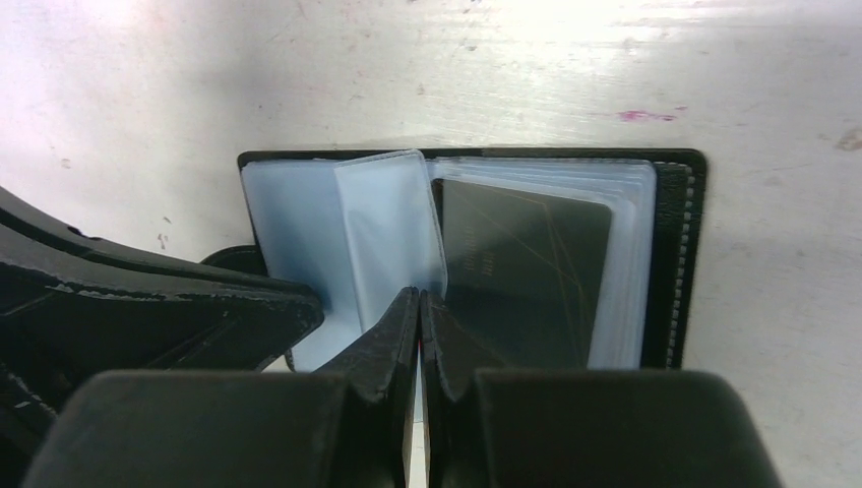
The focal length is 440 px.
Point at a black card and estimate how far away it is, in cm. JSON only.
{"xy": [525, 239], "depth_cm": 13.0}
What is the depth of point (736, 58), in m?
0.098
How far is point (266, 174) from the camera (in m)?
0.167
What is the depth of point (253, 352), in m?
0.158
